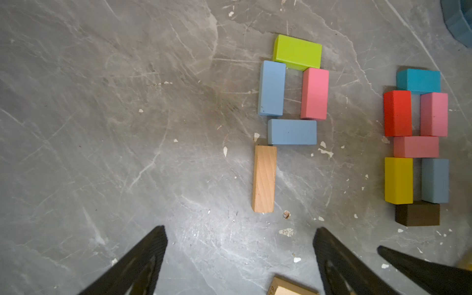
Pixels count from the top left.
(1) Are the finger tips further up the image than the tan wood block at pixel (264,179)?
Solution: No
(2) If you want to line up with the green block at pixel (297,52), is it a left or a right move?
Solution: Right
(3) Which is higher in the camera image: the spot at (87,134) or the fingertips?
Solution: The spot at (87,134)
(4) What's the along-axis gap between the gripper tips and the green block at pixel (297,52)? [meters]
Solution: About 0.171 meters
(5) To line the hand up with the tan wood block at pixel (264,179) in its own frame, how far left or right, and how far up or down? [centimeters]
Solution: 3.3 centimeters to the right, then 3.8 centimeters down
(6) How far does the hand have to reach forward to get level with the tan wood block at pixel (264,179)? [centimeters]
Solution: About 9.7 centimeters
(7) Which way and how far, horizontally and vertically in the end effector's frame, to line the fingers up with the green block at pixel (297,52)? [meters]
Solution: 0.076 meters to the right, then 0.090 meters up
